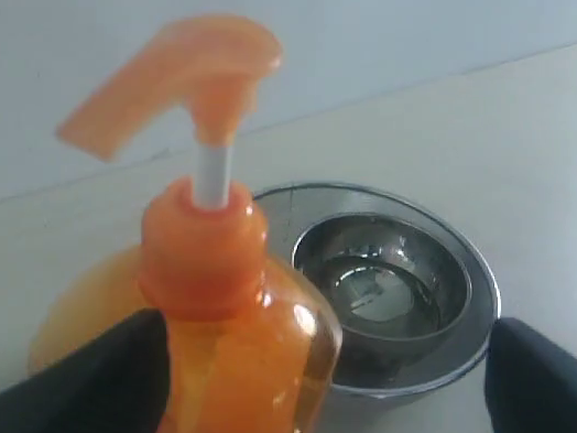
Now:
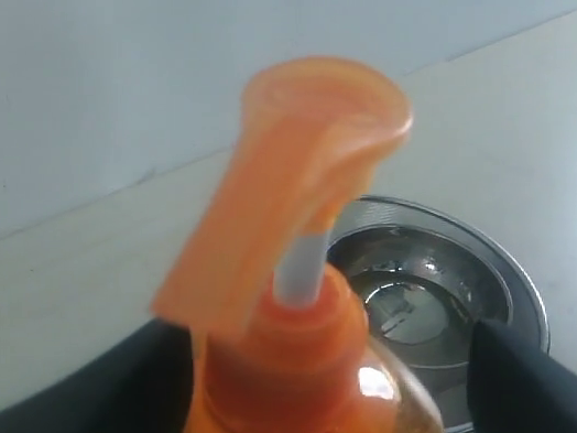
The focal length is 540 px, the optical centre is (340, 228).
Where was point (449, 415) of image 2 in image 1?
[393, 381]
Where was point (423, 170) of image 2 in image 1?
[420, 173]
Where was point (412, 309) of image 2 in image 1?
[381, 291]
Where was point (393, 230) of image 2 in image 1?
[370, 219]
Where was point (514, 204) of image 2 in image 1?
[503, 212]
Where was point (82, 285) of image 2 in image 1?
[87, 244]
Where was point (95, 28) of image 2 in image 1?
[121, 13]
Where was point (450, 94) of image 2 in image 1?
[460, 106]
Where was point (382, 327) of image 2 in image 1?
[351, 305]
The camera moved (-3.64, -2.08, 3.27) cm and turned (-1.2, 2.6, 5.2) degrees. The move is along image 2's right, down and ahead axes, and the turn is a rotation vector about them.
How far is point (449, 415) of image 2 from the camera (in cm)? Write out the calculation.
Match in image 1: (393, 381)
Lens distortion: small
With the camera's turn undone = (393, 381) rotated by (1.2, -2.6, -5.2) degrees = (381, 364)
Parallax in x = 381 - 449 = -68 px
Pixels from centre = 381 - 340 = 41 px
Depth = (focal length * move right - pixels from centre * move ahead) / parallax = (540 * (-3.64) - 41 * 3.27) / (-68) = (-1965.6 - 134.07) / (-68) = -2099.67 / (-68) = 30.9 cm
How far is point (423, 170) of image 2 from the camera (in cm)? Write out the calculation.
Match in image 1: (420, 173)
Lens distortion: small
With the camera's turn undone = (420, 173) rotated by (1.2, -2.6, -5.2) degrees = (390, 156)
Parallax in x = 390 - 423 = -33 px
Pixels from centre = 390 - 340 = 50 px
Depth = (focal length * move right - pixels from centre * move ahead) / parallax = (540 * (-3.64) - 50 * 3.27) / (-33) = (-1965.6 - 163.5) / (-33) = -2129.1 / (-33) = 64.5 cm
